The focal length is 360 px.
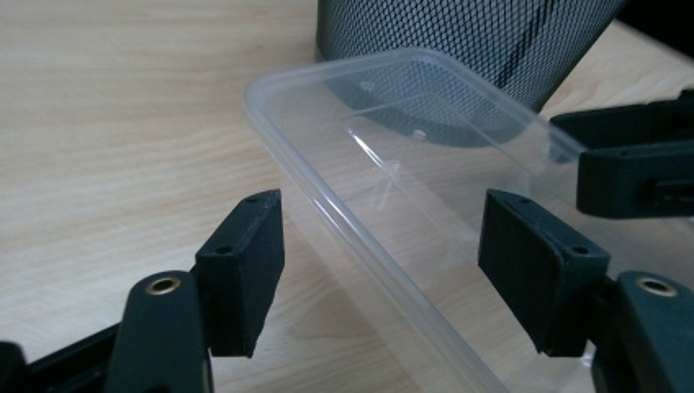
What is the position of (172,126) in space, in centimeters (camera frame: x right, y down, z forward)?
(-10.0, -4.0, 20.2)

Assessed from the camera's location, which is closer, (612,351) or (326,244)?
(612,351)

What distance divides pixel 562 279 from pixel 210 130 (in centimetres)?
19.4

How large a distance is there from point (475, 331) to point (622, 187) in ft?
0.32

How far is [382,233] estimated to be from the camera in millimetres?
194

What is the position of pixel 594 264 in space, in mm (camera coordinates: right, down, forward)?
(46, 13, 66)

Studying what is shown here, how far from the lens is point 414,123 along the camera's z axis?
235 mm

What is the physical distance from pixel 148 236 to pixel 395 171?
142 mm

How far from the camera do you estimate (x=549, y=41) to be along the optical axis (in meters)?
0.19

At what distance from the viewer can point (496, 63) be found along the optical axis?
0.20 metres

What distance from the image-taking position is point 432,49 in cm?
20.0

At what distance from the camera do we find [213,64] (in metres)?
0.26

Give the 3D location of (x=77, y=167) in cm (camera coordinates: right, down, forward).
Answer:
(-12.9, -1.4, 16.8)

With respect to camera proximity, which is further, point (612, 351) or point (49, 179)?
point (49, 179)

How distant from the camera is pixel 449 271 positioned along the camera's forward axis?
0.617 ft

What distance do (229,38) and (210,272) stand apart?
26.8 centimetres

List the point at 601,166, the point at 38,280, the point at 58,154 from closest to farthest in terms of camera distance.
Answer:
the point at 601,166 → the point at 38,280 → the point at 58,154

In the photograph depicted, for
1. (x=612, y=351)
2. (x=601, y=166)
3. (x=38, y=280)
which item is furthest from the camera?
(x=38, y=280)

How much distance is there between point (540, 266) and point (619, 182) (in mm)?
50

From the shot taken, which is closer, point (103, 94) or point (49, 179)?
point (49, 179)

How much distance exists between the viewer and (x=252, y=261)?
0.247ft

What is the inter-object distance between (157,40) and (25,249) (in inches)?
7.13

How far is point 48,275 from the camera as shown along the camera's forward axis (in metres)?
0.14
